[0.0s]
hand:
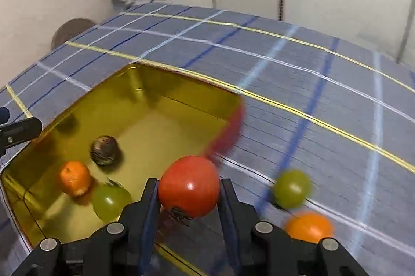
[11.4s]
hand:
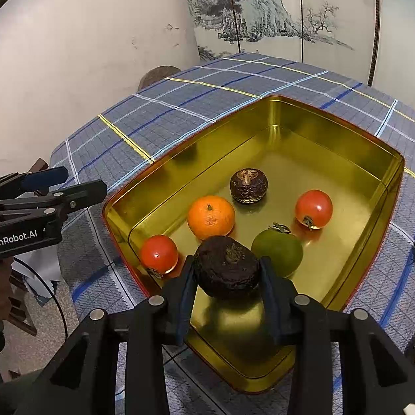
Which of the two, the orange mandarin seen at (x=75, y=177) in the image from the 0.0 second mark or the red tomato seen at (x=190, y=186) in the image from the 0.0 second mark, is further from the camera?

orange mandarin

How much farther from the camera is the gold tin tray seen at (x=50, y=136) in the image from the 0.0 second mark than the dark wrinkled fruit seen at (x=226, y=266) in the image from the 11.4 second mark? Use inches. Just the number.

5.3

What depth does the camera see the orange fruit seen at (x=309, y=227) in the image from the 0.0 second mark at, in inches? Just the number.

5.5

